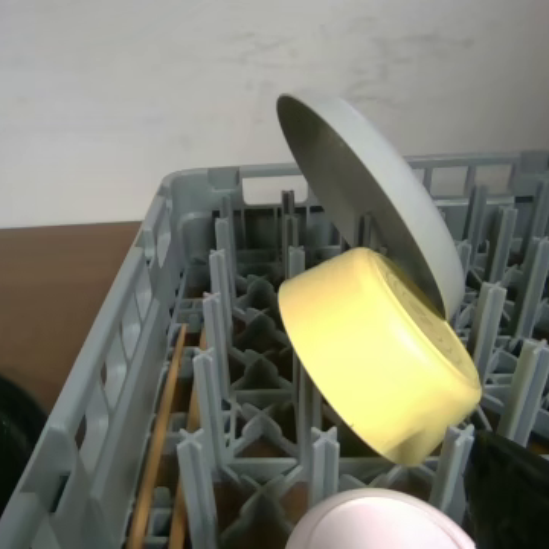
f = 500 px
wrist-cam fingertip alignment to the pink cup near (375, 526) = 4.4 centimeters right; 5.6 centimeters down
gripper advance needed to reach the pink cup near (375, 526) = 2.8 centimeters
